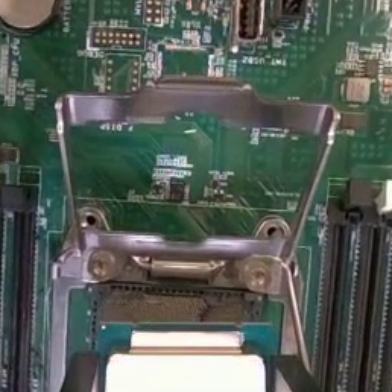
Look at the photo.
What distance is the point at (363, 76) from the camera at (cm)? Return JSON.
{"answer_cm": 18.2}
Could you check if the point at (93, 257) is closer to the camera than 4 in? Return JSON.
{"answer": false}
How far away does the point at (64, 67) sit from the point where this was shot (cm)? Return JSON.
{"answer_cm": 17.6}
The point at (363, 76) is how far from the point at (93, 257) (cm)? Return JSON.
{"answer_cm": 9.6}
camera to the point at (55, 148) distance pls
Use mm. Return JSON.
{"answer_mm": 177}
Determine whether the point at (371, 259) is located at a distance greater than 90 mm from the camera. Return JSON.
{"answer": true}
